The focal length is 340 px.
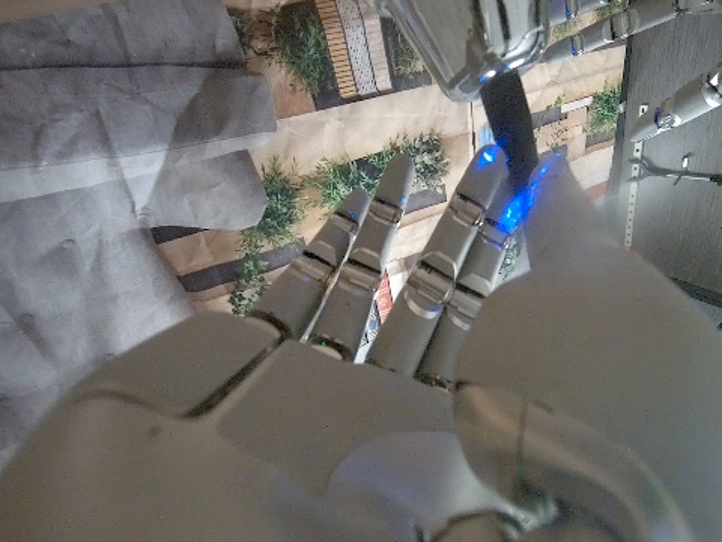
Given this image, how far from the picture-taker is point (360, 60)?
0.503 m

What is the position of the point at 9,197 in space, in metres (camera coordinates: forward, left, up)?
(0.435, 0.381, 0.073)

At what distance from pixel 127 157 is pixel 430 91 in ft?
1.436

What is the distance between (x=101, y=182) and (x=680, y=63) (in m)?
2.002

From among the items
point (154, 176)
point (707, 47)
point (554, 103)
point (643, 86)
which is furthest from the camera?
point (643, 86)

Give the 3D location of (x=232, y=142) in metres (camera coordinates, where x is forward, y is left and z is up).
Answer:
(0.485, 0.166, 0.157)

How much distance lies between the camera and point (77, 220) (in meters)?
0.468

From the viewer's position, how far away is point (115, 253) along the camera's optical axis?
499 millimetres

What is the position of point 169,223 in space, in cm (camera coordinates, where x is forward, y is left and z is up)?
(51.4, 26.1, 5.9)

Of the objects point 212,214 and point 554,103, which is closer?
point 212,214

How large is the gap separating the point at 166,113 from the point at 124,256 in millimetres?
184

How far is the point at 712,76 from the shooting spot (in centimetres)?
19.3

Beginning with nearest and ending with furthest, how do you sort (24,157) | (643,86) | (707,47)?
(24,157)
(707,47)
(643,86)

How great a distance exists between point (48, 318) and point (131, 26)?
0.344 metres

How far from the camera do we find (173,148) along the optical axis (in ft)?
1.613

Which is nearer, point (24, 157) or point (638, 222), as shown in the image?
point (24, 157)

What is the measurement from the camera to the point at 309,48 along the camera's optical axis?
478 millimetres

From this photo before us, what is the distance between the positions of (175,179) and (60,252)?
0.151 metres

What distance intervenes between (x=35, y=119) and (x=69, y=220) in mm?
103

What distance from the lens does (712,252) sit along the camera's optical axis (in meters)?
1.419

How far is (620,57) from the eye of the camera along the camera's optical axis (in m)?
0.688

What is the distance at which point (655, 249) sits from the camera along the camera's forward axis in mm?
1656
